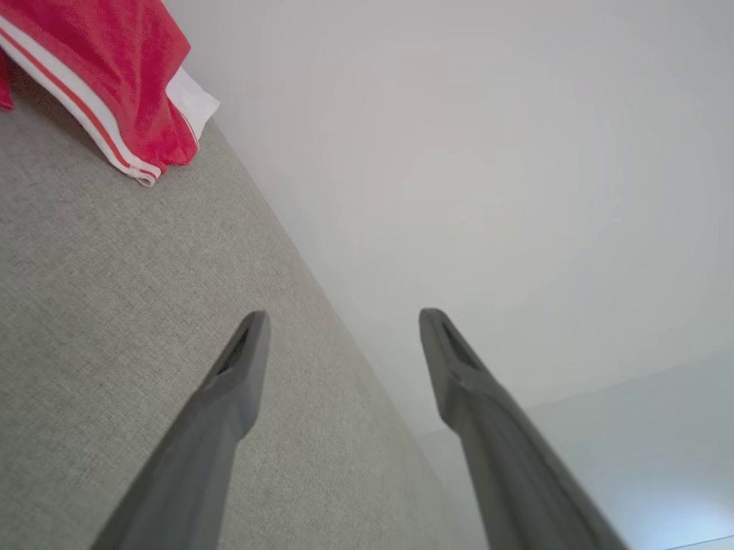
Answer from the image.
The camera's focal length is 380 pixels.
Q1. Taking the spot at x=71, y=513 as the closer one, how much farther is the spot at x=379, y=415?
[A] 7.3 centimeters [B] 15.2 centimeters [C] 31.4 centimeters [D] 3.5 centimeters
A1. [C] 31.4 centimeters

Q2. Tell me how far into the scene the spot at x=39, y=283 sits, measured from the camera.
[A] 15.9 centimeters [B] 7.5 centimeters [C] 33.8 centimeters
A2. [A] 15.9 centimeters

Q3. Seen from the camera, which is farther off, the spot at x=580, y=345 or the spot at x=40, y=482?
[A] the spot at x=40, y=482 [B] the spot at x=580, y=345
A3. [B] the spot at x=580, y=345

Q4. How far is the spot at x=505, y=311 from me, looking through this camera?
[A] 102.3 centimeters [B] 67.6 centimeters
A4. [B] 67.6 centimeters

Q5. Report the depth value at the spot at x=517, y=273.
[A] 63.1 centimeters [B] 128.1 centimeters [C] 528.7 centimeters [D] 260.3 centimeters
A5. [A] 63.1 centimeters

